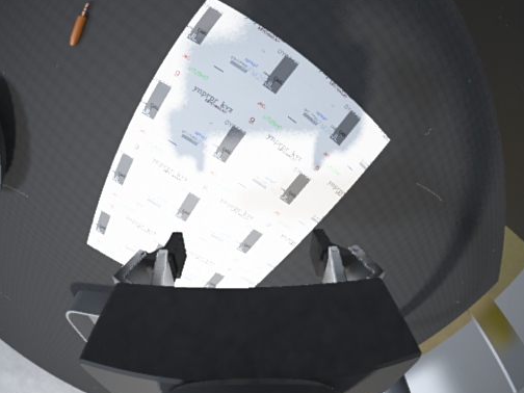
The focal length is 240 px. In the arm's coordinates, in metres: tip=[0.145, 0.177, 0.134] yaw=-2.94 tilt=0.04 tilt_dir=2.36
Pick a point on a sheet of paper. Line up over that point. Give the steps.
Sheet of paper: pixel (232, 154)
Going straight down, the gripper lands at: (245, 199)
Offset right in the image ≈ -0.011 m
Offset up in the image ≈ 0.045 m
Image right, in the arm's axes = (cos(yaw), sin(yaw)) = (cos(-2.94), sin(-2.94)) = (-0.980, -0.200)
Image up, in the arm's axes = (-sin(yaw), cos(yaw)) = (0.200, -0.980)
Move = offset right × image right + offset up × image up = -0.011 × (-0.980, -0.200) + 0.045 × (0.200, -0.980) = (0.020, -0.042) m
Goal = tip + move = (0.145, 0.177) + (0.020, -0.042) = (0.165, 0.135) m
Length of the move = √(0.020² + (-0.042)²) = 0.047 m
Lined up before the move (within 0.02 m)? 0.047 ≥ 0.02, so no
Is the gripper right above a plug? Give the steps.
Plug: pixel (78, 27)
Going straight down, the gripper lands at: (245, 199)
Offset right in the image ≈ -0.146 m
Offset up in the image ≈ 0.182 m
Image right, in the arm's axes = (cos(yaw), sin(yaw)) = (cos(-2.94), sin(-2.94)) = (-0.980, -0.200)
Image up, in the arm's axes = (-sin(yaw), cos(yaw)) = (0.200, -0.980)
Move = offset right × image right + offset up × image up = -0.146 × (-0.980, -0.200) + 0.182 × (0.200, -0.980) = (0.179, -0.149) m
Goal = tip + move = (0.145, 0.177) + (0.179, -0.149) = (0.324, 0.028) m
Length of the move = √(0.179² + (-0.149)²) = 0.233 m
Lined up (within 0.02 m)? 0.233 ≥ 0.02, so no
